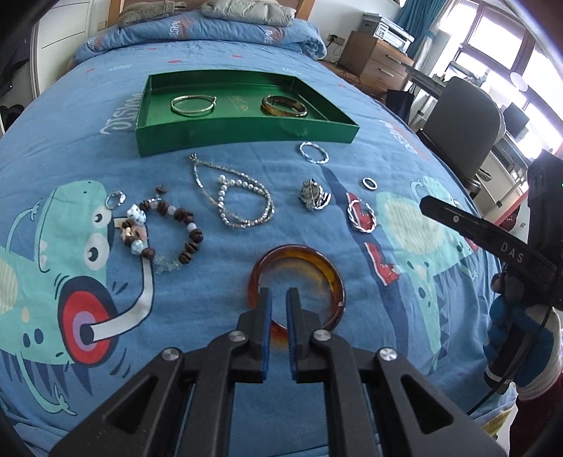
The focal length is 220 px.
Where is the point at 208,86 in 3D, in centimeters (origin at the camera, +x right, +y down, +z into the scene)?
(-12.7, -27.1, 30.6)

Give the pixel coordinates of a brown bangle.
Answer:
(281, 113)

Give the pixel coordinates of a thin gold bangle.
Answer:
[191, 112]

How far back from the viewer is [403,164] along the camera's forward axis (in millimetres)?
336

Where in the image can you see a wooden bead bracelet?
(165, 231)

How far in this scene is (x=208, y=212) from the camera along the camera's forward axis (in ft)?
0.574

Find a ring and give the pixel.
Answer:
(369, 183)

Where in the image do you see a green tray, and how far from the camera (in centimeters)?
(243, 132), 21.8 centimeters

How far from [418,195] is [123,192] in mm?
394

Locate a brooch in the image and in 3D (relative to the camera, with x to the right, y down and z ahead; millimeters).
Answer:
(314, 198), at (34, -36, 201)

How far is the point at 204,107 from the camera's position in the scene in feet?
0.840

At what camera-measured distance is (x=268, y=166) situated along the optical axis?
219 mm

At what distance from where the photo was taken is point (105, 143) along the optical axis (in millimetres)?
180

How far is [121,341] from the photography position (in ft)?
0.351

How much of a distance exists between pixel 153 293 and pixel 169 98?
0.303 metres

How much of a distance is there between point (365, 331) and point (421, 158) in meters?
0.435

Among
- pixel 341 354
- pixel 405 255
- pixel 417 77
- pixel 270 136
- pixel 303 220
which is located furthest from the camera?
pixel 417 77

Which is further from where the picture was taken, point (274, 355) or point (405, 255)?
point (405, 255)

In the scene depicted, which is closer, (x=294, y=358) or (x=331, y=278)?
(x=294, y=358)

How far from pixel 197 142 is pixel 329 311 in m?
0.208

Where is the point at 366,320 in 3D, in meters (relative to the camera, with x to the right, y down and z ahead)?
(0.074, 0.070, 0.162)

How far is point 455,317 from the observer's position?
0.649 feet

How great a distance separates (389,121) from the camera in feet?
1.628
